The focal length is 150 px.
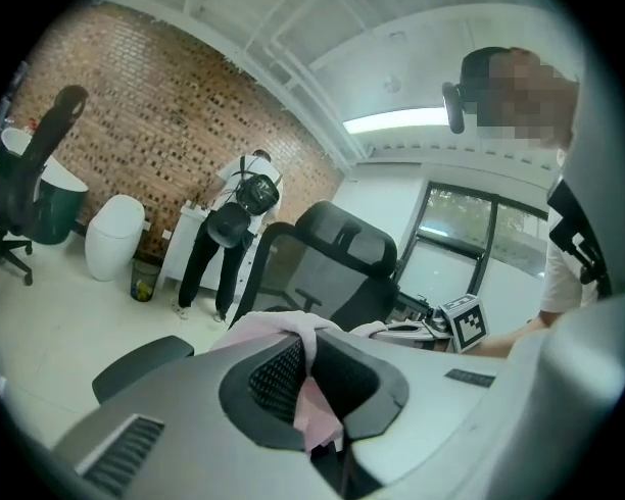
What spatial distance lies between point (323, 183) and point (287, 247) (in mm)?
2134

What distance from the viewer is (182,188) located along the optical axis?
122.1cm

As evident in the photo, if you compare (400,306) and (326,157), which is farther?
(326,157)

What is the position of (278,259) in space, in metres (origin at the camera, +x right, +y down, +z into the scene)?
(-0.108, 0.031, 0.478)

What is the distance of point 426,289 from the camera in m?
1.573

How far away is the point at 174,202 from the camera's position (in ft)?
3.974

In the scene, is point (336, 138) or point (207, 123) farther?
point (336, 138)

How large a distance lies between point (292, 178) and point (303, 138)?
1.960 ft

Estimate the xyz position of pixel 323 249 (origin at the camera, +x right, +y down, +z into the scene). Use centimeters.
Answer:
(3.5, -0.2, 50.6)

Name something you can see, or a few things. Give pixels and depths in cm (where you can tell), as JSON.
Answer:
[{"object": "backpack", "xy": [231, 225]}, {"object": "black office chair", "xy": [342, 259], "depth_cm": 51.0}, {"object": "white bin", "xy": [115, 235]}, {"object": "brick wall", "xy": [159, 112]}]

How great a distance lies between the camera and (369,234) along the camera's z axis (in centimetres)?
52.2

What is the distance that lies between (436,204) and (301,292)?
2.279 metres

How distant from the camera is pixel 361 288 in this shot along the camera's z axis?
0.501m

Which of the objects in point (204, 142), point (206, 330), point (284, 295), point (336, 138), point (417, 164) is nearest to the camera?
point (284, 295)

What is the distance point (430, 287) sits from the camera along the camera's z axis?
5.076ft

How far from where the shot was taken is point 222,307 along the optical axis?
1148 mm

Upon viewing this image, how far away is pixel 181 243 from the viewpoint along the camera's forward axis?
3.388 ft

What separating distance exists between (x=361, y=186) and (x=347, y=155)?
24.67 inches
